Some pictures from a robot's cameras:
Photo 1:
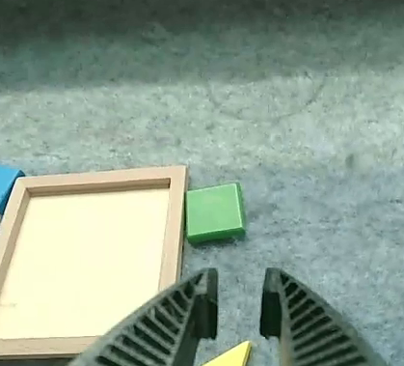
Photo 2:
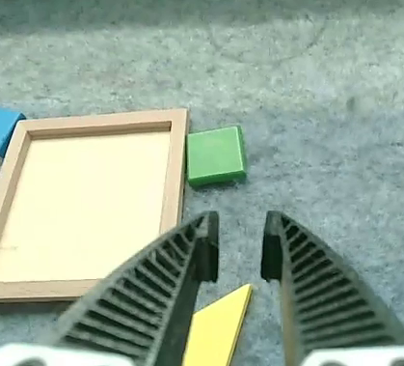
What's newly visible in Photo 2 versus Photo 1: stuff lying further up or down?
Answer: Down.
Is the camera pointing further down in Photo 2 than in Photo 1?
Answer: Yes.
